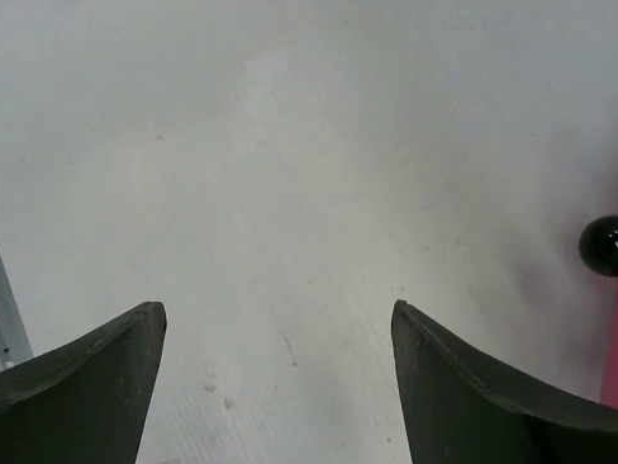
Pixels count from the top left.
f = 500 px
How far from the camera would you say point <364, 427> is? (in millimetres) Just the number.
295
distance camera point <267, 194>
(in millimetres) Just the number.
338
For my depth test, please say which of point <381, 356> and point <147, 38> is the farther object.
point <147, 38>
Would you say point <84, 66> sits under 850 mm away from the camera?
Yes.
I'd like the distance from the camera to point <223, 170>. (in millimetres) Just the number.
345
